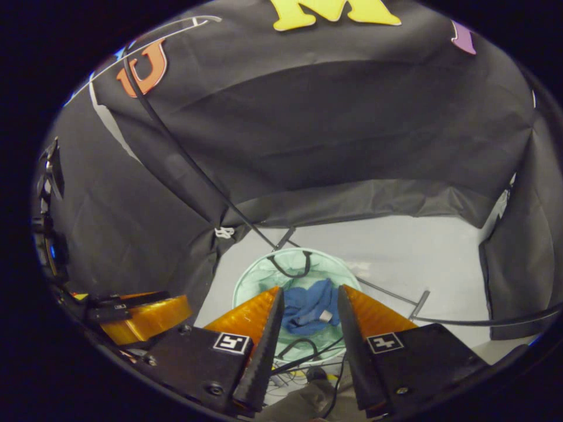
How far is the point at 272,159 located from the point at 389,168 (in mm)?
535

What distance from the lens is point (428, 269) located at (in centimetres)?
66.4

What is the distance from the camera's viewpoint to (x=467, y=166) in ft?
1.71

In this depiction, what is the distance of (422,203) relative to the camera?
0.81 metres

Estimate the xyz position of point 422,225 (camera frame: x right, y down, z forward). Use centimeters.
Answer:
(75.5, 8.9, 80.7)

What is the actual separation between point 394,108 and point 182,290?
66.68 inches

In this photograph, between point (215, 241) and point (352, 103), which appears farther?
point (215, 241)

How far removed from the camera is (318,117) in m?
0.55

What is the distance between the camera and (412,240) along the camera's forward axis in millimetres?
799

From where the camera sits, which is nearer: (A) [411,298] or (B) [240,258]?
(A) [411,298]

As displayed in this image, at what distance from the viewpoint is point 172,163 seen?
0.81m

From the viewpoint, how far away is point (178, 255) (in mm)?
1089

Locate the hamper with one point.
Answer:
(253, 275)

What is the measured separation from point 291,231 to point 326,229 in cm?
22.9

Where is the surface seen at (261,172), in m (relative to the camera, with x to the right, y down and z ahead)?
(-0.098, -0.203, 0.862)

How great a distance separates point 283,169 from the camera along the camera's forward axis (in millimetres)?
829

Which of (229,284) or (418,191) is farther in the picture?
(229,284)

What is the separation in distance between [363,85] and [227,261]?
1.33 m
